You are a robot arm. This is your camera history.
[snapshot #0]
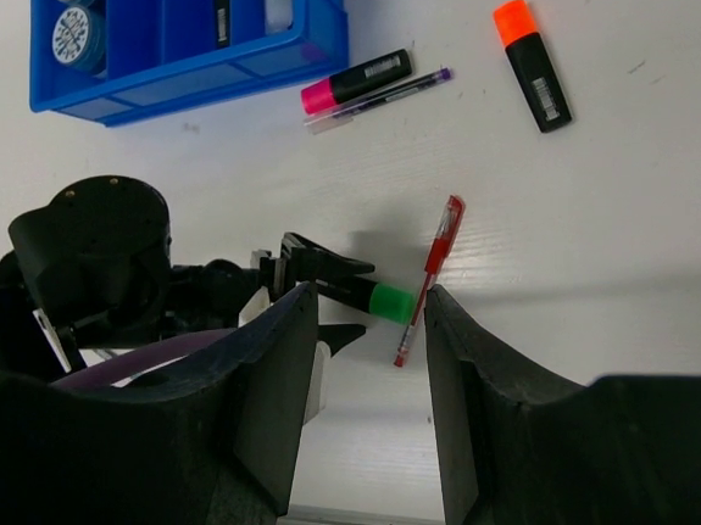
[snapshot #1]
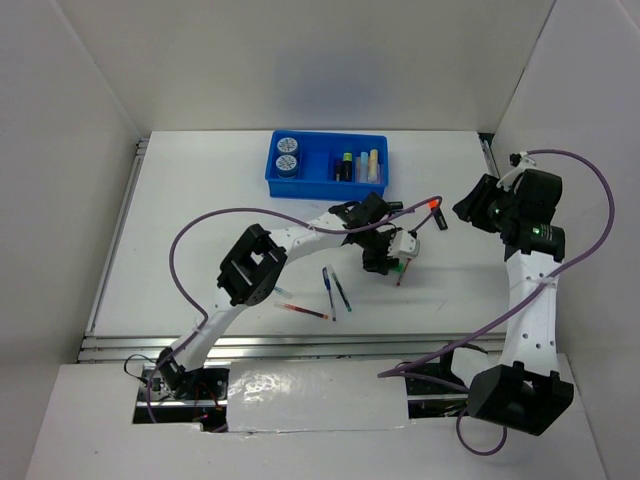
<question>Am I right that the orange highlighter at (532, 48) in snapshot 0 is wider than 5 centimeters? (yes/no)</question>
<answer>no</answer>
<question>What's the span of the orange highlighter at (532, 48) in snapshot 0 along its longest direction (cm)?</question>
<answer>10.6 centimeters or so.</answer>
